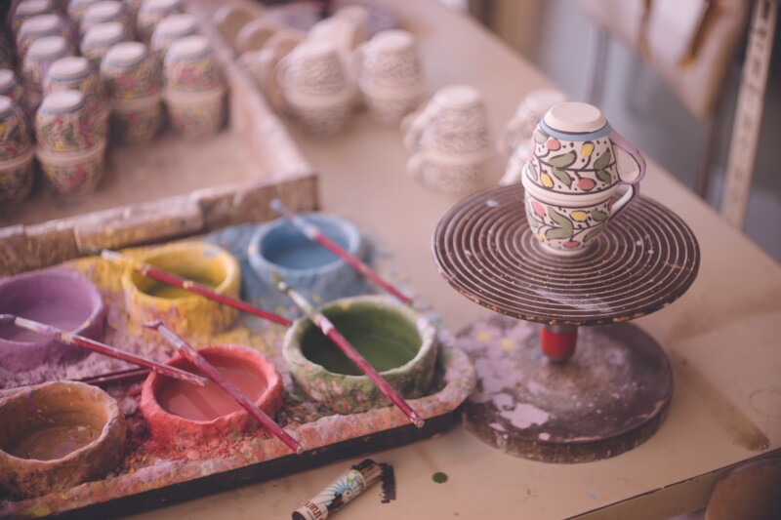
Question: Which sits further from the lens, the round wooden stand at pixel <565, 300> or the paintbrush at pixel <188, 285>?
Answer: the paintbrush

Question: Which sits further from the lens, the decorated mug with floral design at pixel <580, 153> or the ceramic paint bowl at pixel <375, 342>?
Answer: the ceramic paint bowl

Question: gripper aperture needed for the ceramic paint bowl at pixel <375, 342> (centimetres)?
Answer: 11.5 centimetres

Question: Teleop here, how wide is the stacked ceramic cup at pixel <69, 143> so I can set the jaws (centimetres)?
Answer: 6.5 centimetres

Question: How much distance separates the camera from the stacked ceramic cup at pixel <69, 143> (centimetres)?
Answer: 115.1 centimetres

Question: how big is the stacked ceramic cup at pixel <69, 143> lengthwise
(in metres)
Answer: 0.101 metres

